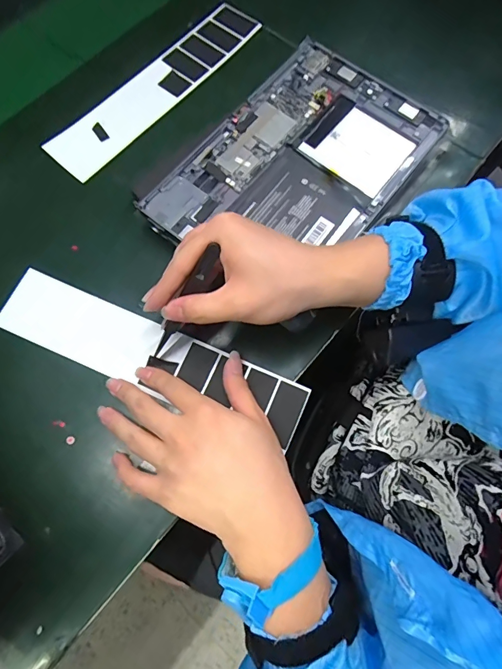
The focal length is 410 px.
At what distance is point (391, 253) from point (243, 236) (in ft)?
0.349

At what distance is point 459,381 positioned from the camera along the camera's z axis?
0.271 metres

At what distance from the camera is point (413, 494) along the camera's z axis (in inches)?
10.81

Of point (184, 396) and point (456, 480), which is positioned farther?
point (184, 396)

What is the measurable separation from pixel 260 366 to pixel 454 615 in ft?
0.663

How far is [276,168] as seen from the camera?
36.9cm

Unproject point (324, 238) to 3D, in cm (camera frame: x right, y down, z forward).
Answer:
(6.4, -8.3, 35.2)

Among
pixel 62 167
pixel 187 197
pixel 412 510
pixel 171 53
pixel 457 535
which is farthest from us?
pixel 171 53

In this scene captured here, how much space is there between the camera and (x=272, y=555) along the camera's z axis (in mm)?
255

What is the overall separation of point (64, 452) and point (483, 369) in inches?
11.96

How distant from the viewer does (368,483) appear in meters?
0.321

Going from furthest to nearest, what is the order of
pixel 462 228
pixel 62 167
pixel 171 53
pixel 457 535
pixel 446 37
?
1. pixel 446 37
2. pixel 171 53
3. pixel 62 167
4. pixel 462 228
5. pixel 457 535

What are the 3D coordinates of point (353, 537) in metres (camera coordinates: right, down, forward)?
(0.073, 0.145, 0.291)

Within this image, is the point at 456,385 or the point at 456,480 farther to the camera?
the point at 456,385

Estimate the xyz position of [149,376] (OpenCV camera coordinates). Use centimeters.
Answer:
(-8.1, 3.4, 32.8)

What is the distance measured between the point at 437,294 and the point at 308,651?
0.262m

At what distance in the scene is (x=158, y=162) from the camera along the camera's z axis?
0.400m

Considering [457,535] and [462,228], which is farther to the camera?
[462,228]

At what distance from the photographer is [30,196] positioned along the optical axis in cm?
38.8

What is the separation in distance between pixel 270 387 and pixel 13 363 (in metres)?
0.213

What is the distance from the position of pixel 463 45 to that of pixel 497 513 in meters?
0.644

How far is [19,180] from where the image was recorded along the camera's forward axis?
390mm

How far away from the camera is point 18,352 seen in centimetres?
33.9
